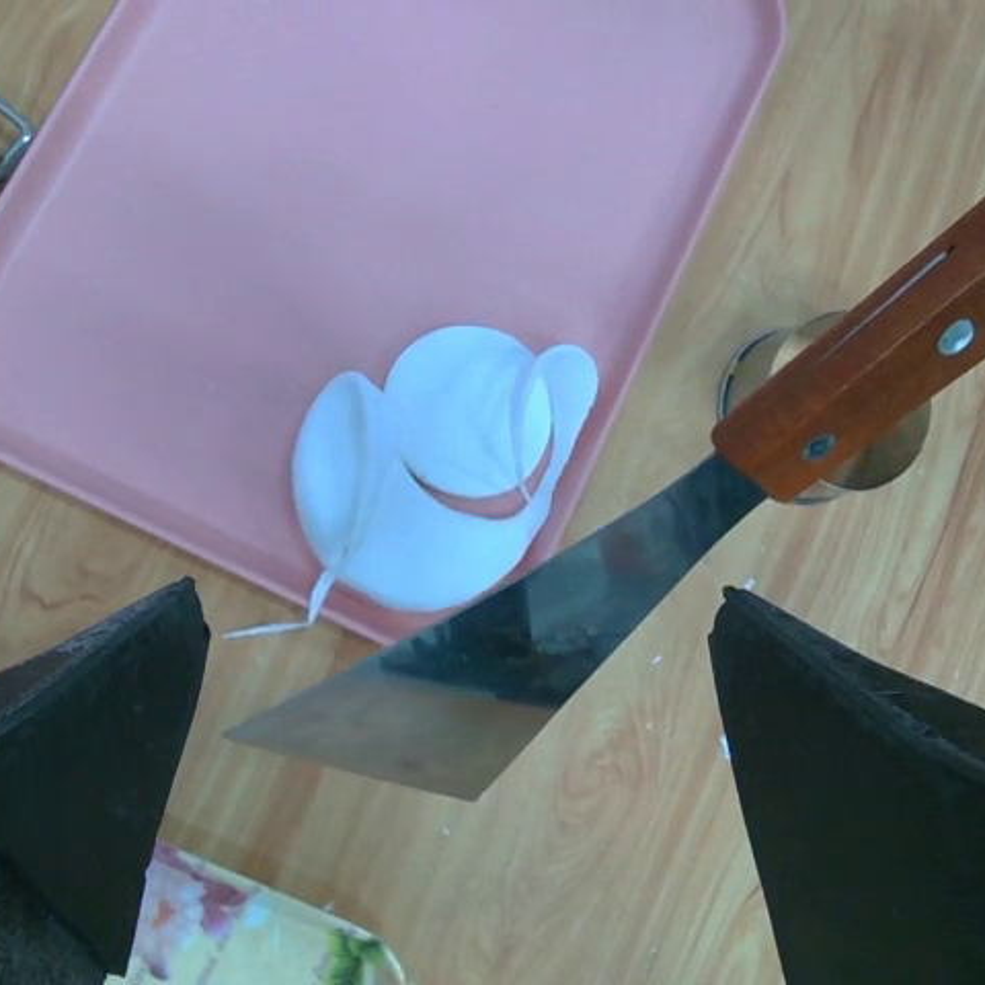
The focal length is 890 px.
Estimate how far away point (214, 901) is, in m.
0.30
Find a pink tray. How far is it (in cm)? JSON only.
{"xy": [331, 175], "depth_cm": 32.4}
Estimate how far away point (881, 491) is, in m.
0.36
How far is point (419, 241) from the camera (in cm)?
32.8
